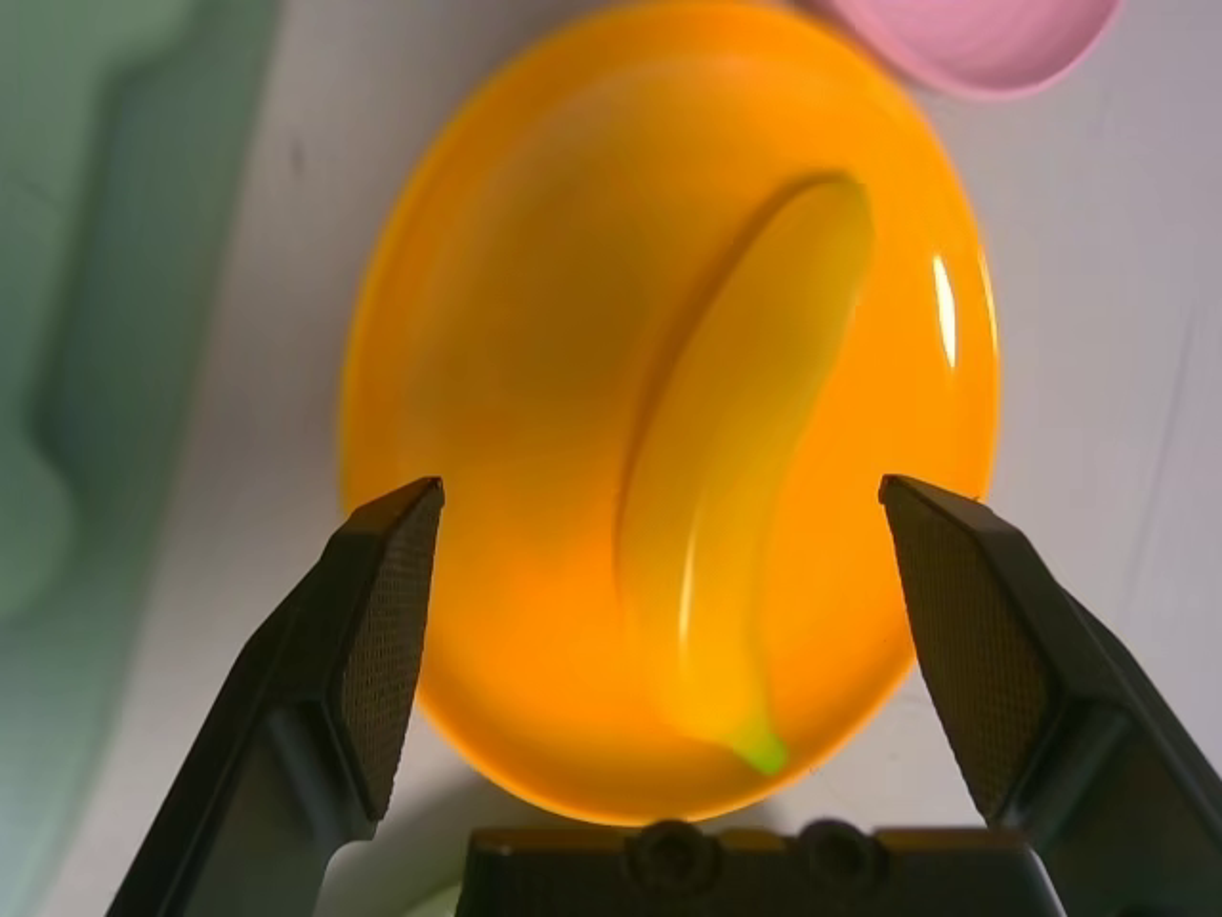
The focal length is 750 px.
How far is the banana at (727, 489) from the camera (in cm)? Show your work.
True span ≈ 14.1 cm
Opposite edges: (686, 734), (775, 206)
Span in the image = √((775 - 686)² + (734 - 206)²) = 535 px
Distance from the camera = focal length × true span / span in the image = 750 × 14.1 / 535 = 19.8 cm
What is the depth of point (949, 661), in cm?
10.3
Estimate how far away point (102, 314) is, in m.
0.133
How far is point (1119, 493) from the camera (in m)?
0.289
